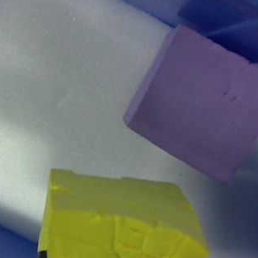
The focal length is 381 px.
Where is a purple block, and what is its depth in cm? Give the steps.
Location: (207, 105)
Edges: (176, 156), (233, 53)
Span in pixels = √((233 − 176)² + (156 − 53)²) = 118 px
Actual span ≈ 5.6 cm
Depth = focal length × actual span ÷ span in pixels = 381 × 5.6 ÷ 118 = 18.1 cm
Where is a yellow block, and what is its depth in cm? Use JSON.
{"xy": [120, 250], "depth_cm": 13.1}
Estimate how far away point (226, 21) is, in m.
0.162
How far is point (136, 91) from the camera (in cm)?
24.0
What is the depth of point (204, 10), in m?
0.165
